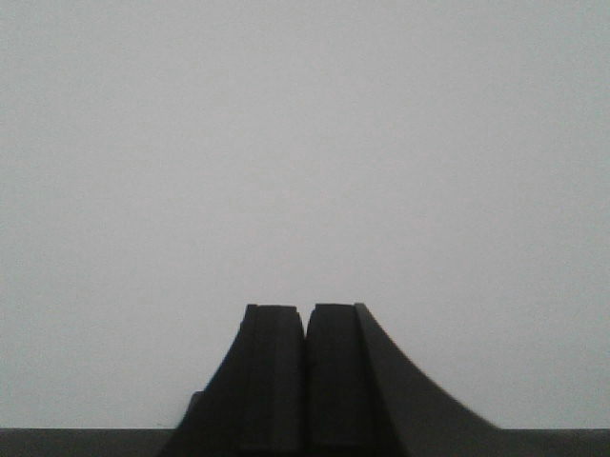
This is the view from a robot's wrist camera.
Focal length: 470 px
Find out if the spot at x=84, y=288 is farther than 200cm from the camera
nope
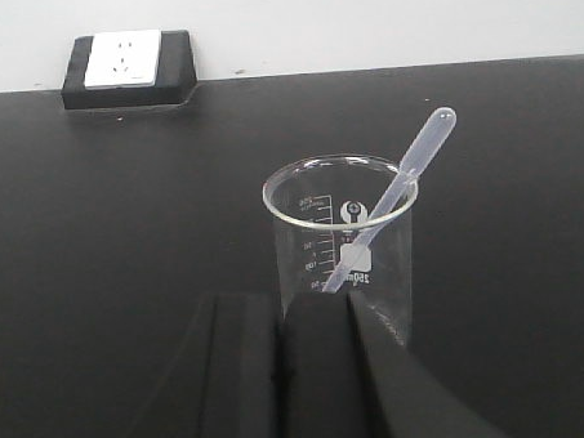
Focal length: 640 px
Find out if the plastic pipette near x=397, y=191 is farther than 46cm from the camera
nope
